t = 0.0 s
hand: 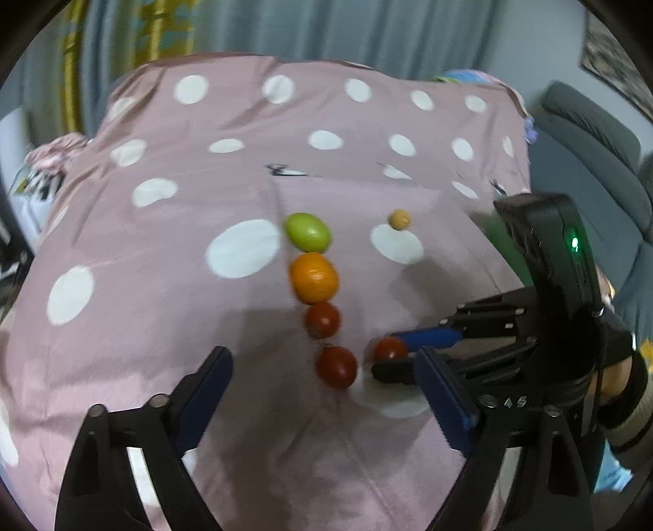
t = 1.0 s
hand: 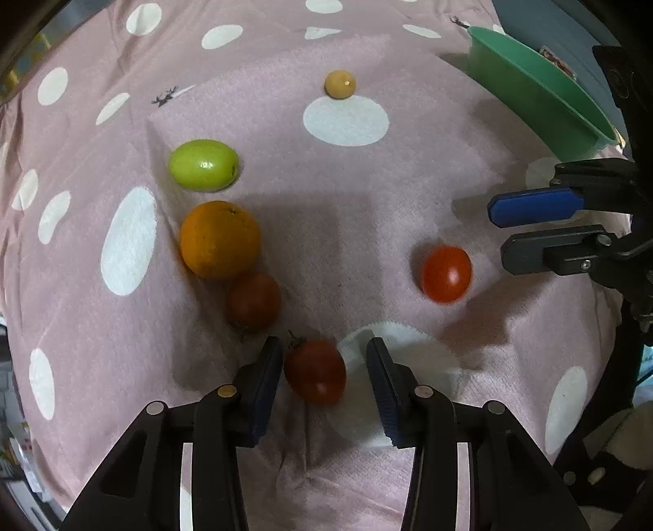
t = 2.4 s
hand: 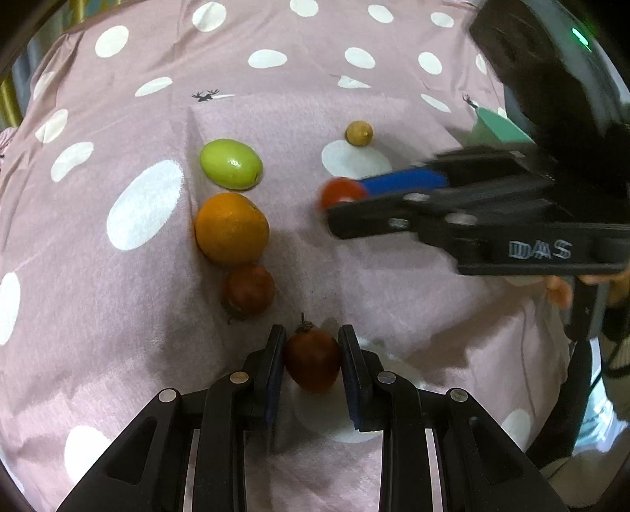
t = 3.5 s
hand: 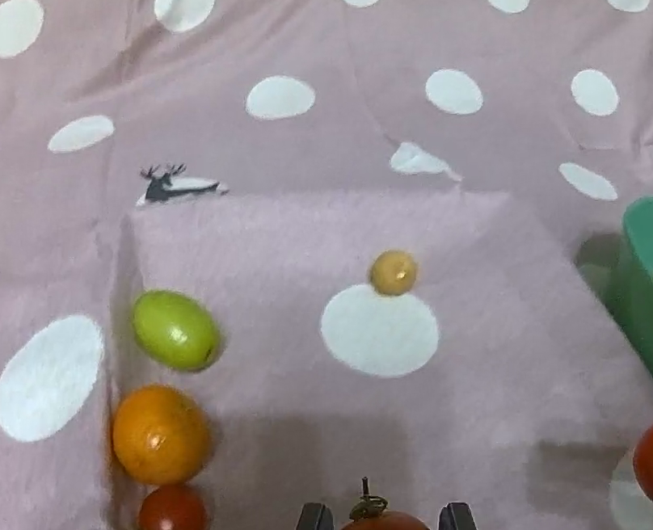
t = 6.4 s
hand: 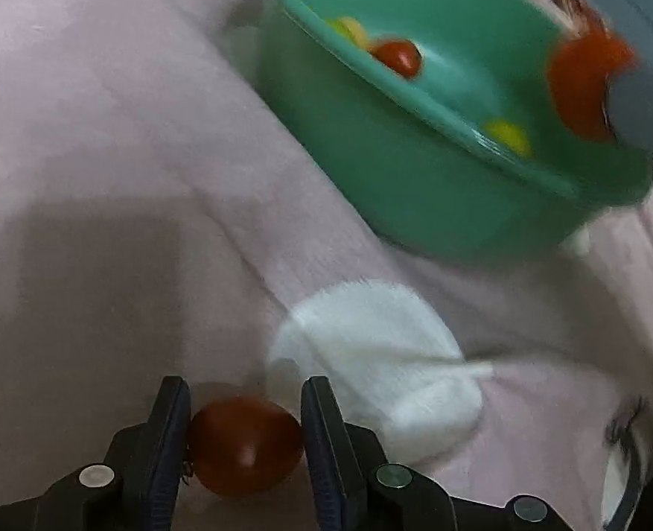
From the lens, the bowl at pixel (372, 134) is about 140 millimeters away.
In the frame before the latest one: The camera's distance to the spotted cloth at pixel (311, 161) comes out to 421 millimeters.
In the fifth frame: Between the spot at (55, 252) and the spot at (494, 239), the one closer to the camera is the spot at (55, 252).
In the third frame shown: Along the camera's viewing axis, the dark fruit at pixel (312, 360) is 101 millimeters out.
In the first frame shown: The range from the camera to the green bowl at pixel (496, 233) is 289 millimeters.
